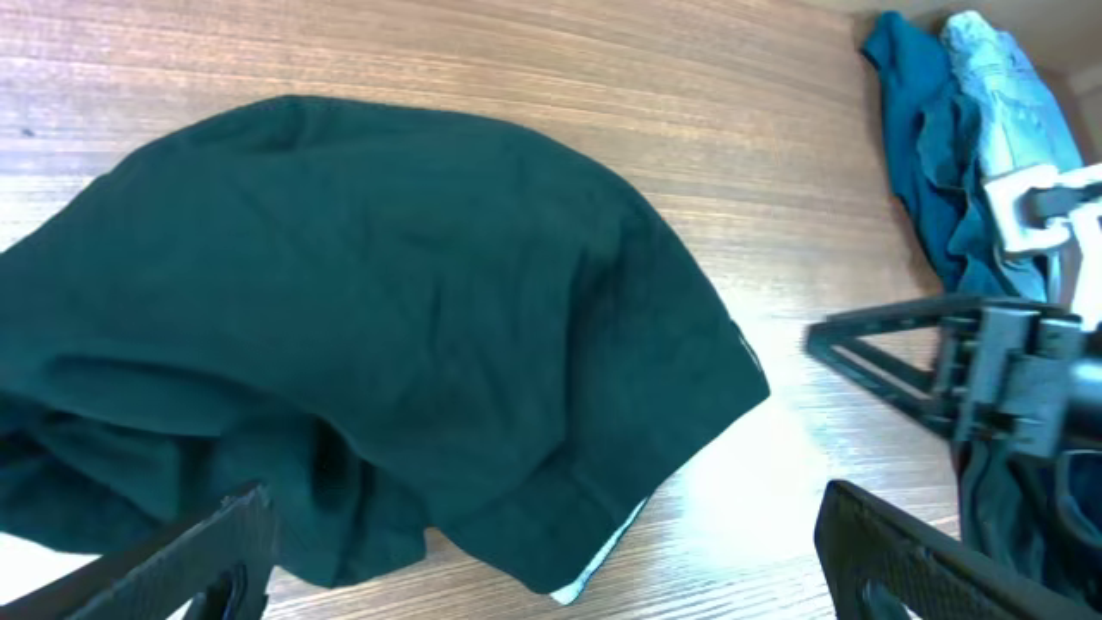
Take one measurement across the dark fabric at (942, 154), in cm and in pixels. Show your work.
Physical size ≈ 8.4 cm
Edge pixels: (888, 166), (977, 147)
Apparent size = √((977 - 888)² + (166 - 147)²) = 91 px
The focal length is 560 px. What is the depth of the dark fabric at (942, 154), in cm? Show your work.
Depth = focal length × physical size / apparent size = 560 × 8.4 / 91 = 51.7 cm
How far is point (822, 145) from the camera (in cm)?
52.1
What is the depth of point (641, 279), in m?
0.35
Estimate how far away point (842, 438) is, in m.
0.43
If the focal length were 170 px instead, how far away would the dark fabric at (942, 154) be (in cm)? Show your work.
Depth = focal length × physical size / apparent size = 170 × 8.4 / 91 = 15.7 cm
